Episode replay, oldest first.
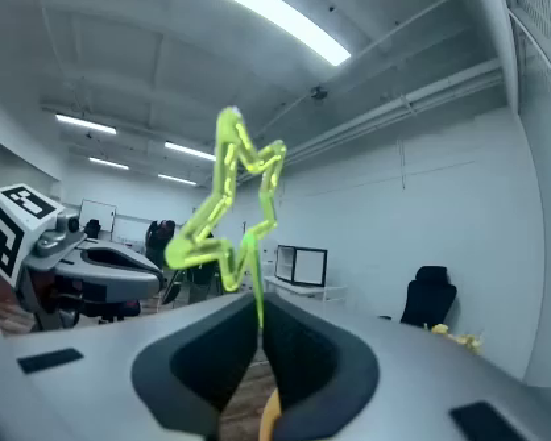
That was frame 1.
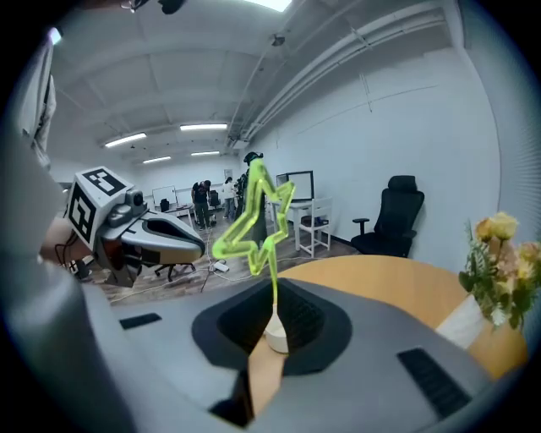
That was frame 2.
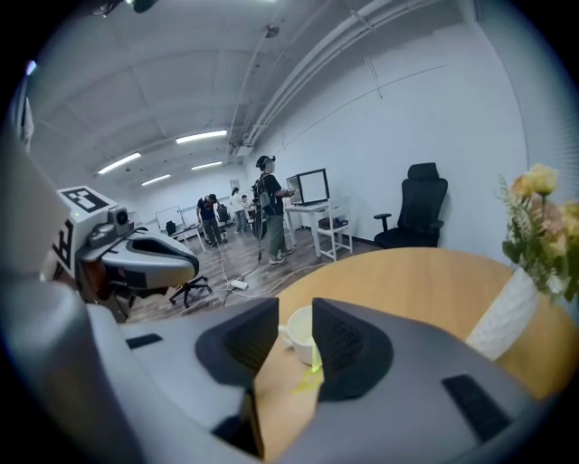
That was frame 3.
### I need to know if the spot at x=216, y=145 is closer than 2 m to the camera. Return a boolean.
False

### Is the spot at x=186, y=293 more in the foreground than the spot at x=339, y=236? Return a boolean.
True

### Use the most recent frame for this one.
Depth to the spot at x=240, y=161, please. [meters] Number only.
5.55

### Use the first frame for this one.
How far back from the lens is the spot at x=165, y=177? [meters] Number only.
5.54

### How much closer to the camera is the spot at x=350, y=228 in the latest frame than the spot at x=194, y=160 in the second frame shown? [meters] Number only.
3.12

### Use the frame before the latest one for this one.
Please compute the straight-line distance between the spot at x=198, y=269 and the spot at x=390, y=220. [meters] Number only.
2.72

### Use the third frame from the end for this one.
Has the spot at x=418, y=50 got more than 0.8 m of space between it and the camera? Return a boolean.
True

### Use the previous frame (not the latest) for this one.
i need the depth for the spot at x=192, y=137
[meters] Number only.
4.18

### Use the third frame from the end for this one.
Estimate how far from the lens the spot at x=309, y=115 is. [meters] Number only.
3.30

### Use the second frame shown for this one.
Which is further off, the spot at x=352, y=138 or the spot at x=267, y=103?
spot at x=267, y=103

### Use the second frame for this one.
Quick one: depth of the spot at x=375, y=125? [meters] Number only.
1.21

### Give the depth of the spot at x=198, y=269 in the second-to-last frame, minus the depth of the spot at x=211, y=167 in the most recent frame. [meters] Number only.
-3.43

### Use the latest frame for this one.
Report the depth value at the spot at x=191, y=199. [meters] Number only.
5.07

